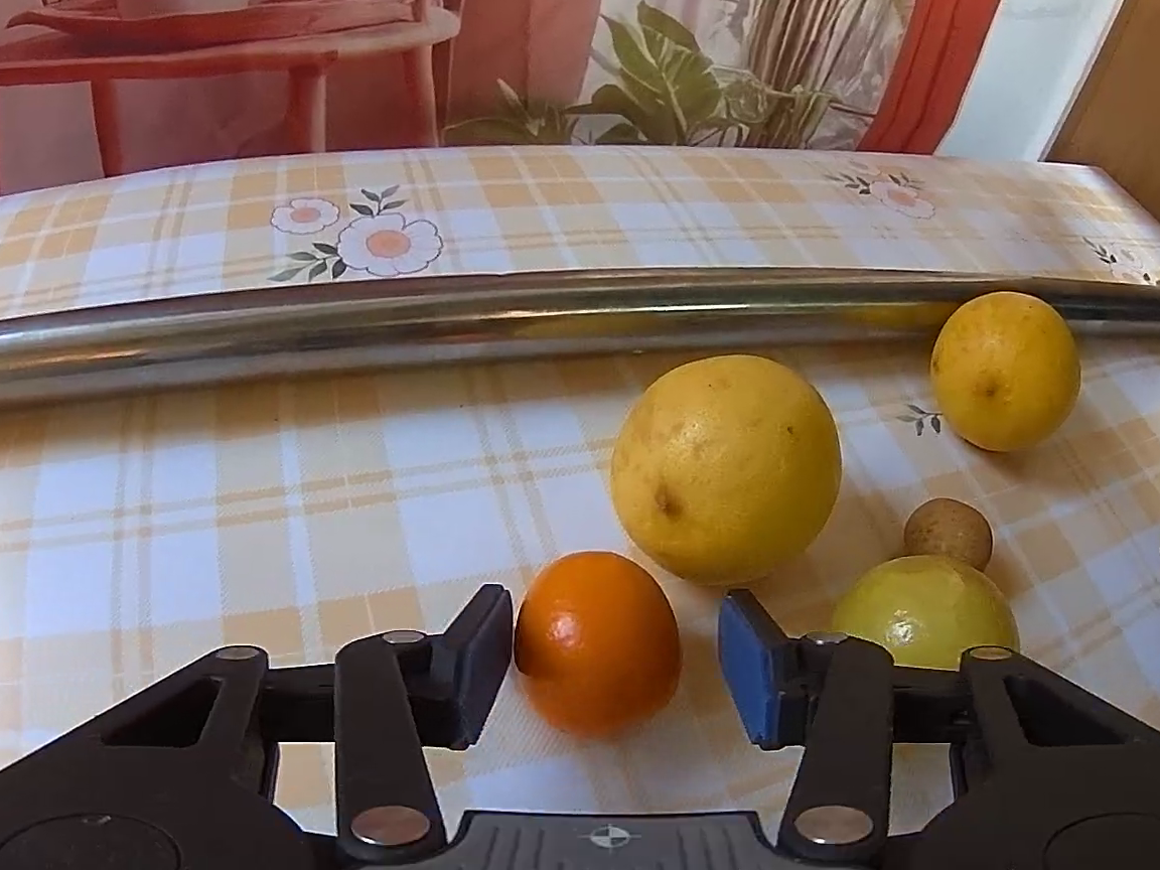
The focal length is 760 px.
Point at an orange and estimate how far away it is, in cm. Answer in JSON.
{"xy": [598, 641], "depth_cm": 14.6}
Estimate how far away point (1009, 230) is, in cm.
38.4
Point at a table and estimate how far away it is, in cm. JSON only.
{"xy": [123, 511], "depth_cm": 17.1}
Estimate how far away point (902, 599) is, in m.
0.153
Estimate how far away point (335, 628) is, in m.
0.166
